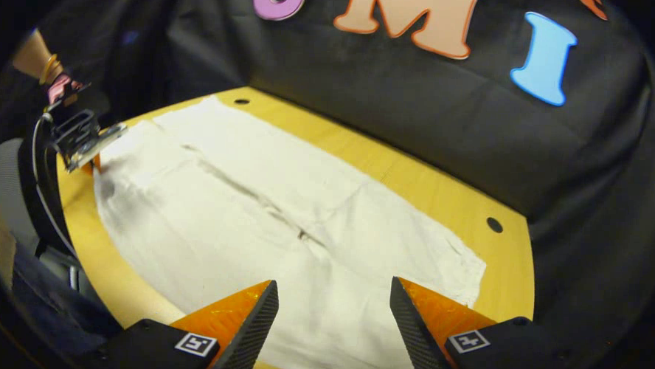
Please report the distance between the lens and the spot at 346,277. 11.8 in, roughly.
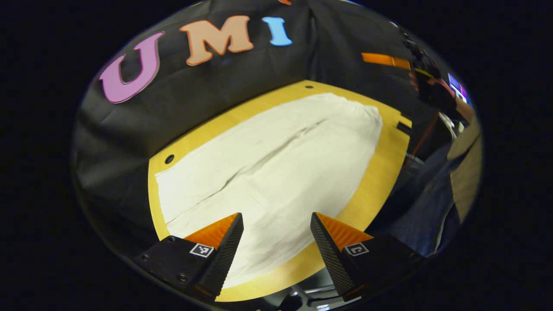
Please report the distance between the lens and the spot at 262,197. 10.6 in, roughly.
